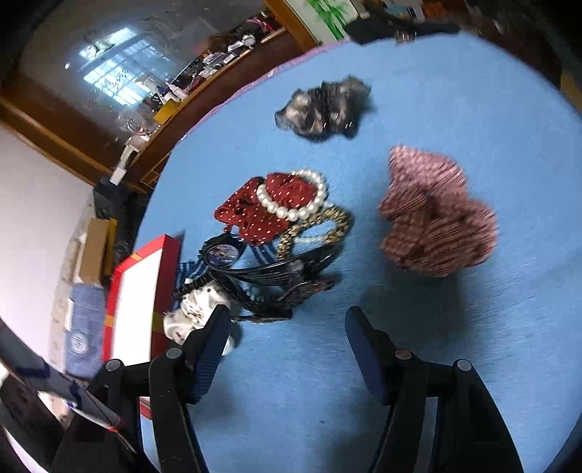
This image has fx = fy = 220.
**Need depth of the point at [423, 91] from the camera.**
17.3 cm

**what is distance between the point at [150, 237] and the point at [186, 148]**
26.9 cm

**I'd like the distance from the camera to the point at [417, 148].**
15.7 cm

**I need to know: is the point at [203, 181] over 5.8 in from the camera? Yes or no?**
Yes

